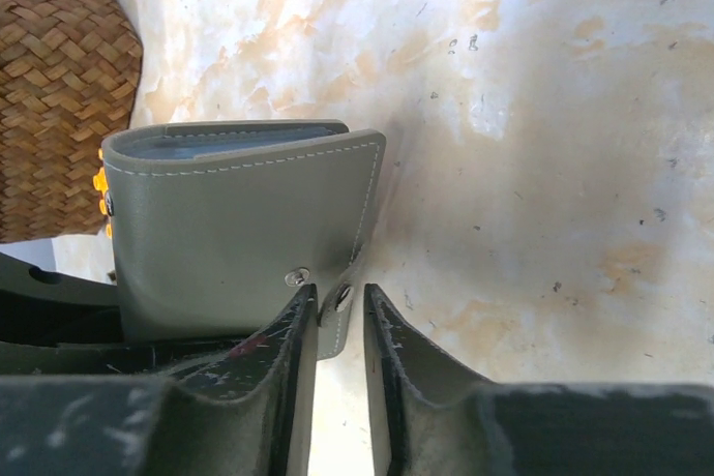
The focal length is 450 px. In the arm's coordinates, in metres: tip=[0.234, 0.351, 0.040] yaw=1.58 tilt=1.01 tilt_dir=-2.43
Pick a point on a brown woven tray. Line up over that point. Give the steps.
Brown woven tray: at (37, 40)
Spot straight below the gripper: (390, 278)
Gap right in the picture ≈ -0.193 m
Gap up in the picture ≈ 0.106 m
Picture right, in the arm's axes = (cos(yaw), sin(yaw)) = (cos(1.58), sin(1.58)) = (-0.009, 1.000)
Picture up, in the arm's axes = (-sin(yaw), cos(yaw)) = (-1.000, -0.009)
Move = gap right × picture right + gap up × picture up = -0.193 × (-0.009, 1.000) + 0.106 × (-1.000, -0.009) = (-0.104, -0.194) m
New position = tip + move = (0.234, 0.351) + (-0.104, -0.194) = (0.130, 0.157) m
Distance to move = √((-0.104)² + (-0.194)²) = 0.220 m
Lined up before moving (within 0.02 m)? 0.220 ≥ 0.02, so no
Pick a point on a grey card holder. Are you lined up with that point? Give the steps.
Grey card holder: at (241, 199)
Spot straight below the gripper: (390, 278)
Gap right in the picture ≈ 0.000 m
Gap up in the picture ≈ 0.034 m
Picture right, in the arm's axes = (cos(yaw), sin(yaw)) = (cos(1.58), sin(1.58)) = (-0.009, 1.000)
Picture up, in the arm's axes = (-sin(yaw), cos(yaw)) = (-1.000, -0.009)
Move = gap right × picture right + gap up × picture up = 0.000 × (-0.009, 1.000) + 0.034 × (-1.000, -0.009) = (-0.034, 0.000) m
New position = tip + move = (0.234, 0.351) + (-0.034, 0.000) = (0.200, 0.351) m
Distance to move = √((-0.034)² + 0.000²) = 0.034 m
Lined up (within 0.02 m)? 0.034 ≥ 0.02, so no
